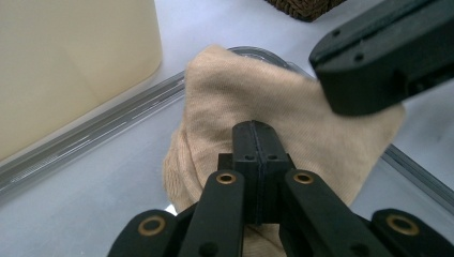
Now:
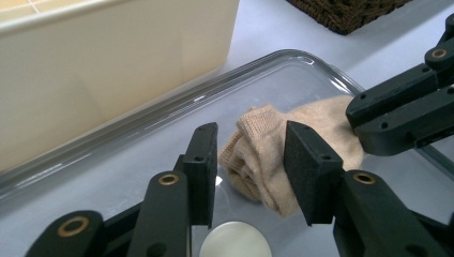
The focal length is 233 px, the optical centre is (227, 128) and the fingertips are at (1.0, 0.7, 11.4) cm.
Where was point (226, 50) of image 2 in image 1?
[158, 51]
